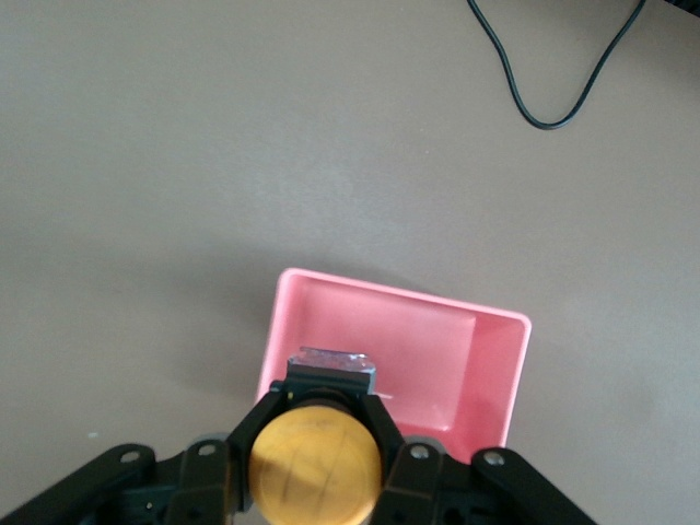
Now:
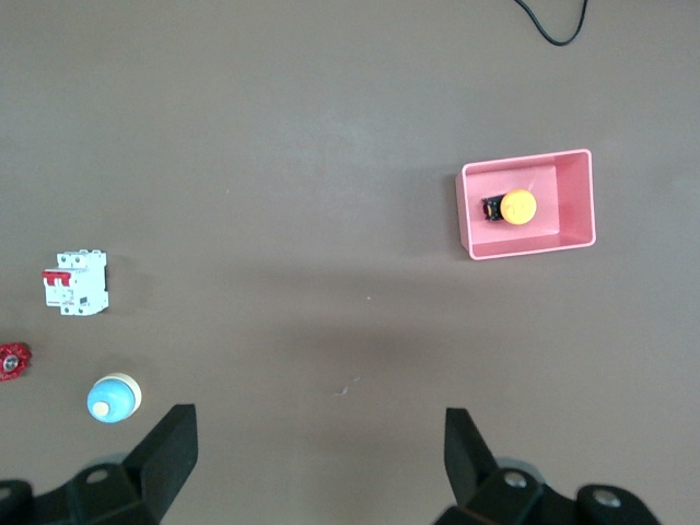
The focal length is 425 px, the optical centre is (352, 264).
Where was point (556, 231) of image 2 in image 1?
[444, 427]
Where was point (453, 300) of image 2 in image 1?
hidden
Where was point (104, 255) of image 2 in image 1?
out of view
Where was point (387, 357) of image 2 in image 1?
out of view
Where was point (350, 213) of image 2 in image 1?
[104, 281]
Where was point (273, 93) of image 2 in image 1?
[38, 32]
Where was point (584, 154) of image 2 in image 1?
[520, 323]
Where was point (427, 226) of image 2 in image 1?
[229, 347]
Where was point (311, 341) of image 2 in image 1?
out of view
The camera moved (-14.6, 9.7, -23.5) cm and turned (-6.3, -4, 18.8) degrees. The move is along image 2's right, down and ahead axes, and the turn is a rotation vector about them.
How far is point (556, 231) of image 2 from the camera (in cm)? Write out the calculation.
Match in image 1: (444, 427)
Lens distortion: small
Corrected for the turn = (444, 427) rotated by (6.3, 4, -18.8) degrees = (512, 337)
Disparity in y = 337 - 231 = 106 px
Pixels from centre = 337 - 264 = 73 px
Depth = (focal length * move down - pixels from centre * move ahead) / disparity = (425 * 9.7 - 73 * (-23.5)) / 106 = (4122.5 - (-1715.5)) / 106 = 5838 / 106 = 55.1 cm
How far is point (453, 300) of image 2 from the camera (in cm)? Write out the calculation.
Match in image 1: hidden, so can't triangulate
Depth: about 56.5 cm
